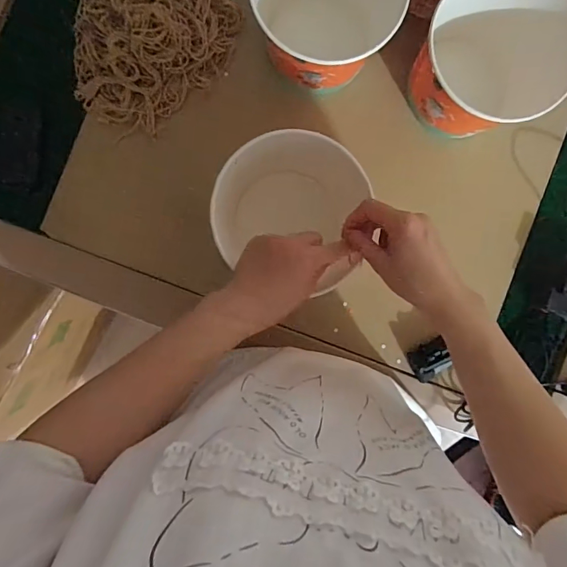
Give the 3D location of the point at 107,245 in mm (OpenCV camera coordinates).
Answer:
(-216, -49, 529)

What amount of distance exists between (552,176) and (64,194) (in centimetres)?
64.2

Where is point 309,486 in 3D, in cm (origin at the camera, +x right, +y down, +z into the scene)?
(1.6, 11.6, 25.7)

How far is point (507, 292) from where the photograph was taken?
0.561m

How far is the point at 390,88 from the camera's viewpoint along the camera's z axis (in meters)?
0.522

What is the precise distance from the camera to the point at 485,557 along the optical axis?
0.760 ft

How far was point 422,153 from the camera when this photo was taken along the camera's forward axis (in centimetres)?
54.8

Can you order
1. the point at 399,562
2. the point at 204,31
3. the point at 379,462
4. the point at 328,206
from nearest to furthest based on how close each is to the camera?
1. the point at 399,562
2. the point at 379,462
3. the point at 204,31
4. the point at 328,206

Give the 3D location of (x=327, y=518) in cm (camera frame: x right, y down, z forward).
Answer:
(2.5, 12.7, 24.3)

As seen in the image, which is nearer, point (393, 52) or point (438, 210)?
point (393, 52)

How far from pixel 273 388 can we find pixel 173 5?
16.93 inches

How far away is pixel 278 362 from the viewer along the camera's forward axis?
420 mm

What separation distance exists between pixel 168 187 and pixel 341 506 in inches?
16.51

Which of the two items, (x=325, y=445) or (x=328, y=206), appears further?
(x=328, y=206)

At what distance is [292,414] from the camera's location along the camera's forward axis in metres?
0.322

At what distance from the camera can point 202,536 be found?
21.7 centimetres

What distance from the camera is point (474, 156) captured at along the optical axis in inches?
21.25

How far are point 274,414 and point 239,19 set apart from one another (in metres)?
0.469

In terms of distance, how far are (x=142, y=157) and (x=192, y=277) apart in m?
0.164

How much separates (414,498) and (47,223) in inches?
19.69

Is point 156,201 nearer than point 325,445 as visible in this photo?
No

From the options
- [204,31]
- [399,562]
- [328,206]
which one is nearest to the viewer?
[399,562]

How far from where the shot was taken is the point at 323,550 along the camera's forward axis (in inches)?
8.90
